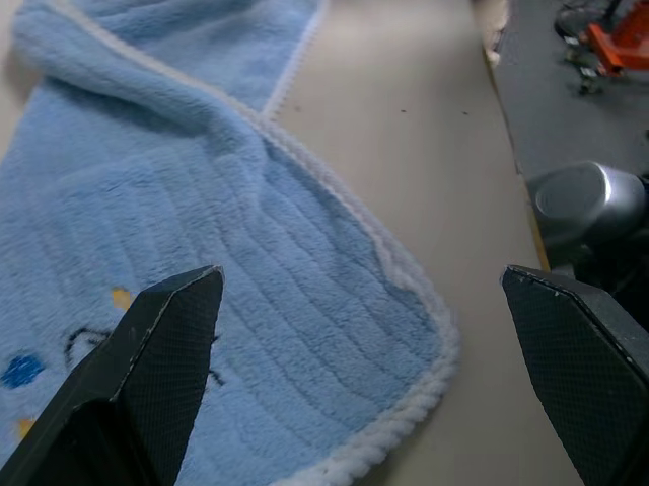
Relative to the camera, the point at (608, 458) sits at a depth of 6 centimetres.
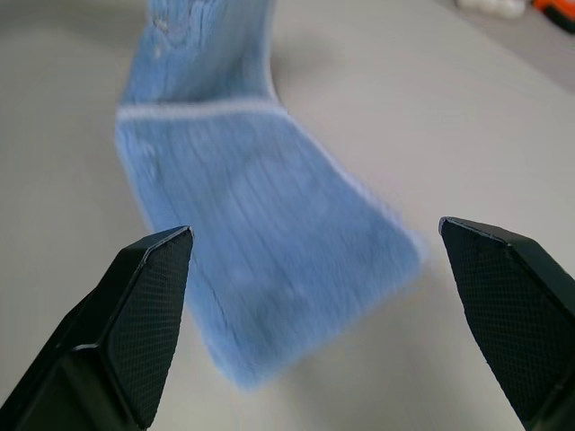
Relative to the camera, the point at (274, 274) sits at a depth of 19 centimetres.
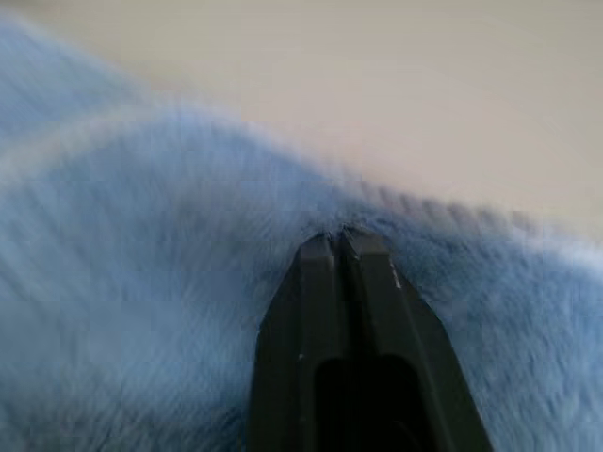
Relative to the camera, the point at (498, 427) sits at a depth of 7 centimetres.
